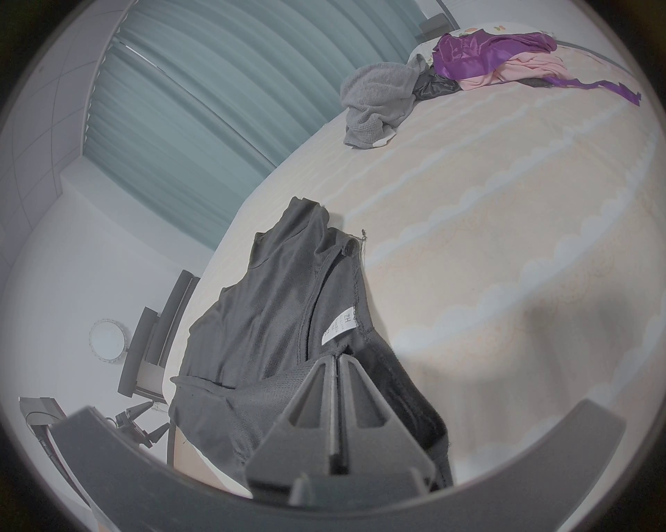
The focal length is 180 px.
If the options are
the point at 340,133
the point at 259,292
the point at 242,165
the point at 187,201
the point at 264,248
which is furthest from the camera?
the point at 187,201

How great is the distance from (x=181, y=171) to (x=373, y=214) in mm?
2145

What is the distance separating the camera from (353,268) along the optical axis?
159mm

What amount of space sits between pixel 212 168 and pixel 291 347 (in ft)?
6.28

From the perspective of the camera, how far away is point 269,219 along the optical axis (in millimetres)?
443

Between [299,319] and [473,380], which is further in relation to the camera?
[299,319]

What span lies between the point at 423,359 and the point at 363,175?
240 millimetres

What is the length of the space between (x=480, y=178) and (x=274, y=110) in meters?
1.54

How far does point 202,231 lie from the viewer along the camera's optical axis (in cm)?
199.6

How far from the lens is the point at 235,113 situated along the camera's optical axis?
1.03 metres

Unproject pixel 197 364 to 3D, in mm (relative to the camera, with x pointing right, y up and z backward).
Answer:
(-287, -209, -296)

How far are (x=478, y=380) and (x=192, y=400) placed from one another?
37.8 cm

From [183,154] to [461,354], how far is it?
216.9 centimetres

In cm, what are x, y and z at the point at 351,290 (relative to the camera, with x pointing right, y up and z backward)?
(1.6, -2.0, -14.5)

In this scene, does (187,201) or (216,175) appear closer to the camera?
(216,175)

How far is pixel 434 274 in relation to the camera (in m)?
0.11

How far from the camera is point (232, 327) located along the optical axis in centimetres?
24.8

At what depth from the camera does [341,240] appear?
177 mm

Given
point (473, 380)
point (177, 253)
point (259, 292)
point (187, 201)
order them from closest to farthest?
point (473, 380), point (259, 292), point (187, 201), point (177, 253)

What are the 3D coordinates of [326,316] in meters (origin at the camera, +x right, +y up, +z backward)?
(-0.005, -0.042, -0.148)

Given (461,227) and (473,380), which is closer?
(473,380)

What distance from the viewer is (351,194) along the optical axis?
23.4 cm

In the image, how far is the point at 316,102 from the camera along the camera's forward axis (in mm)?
1018
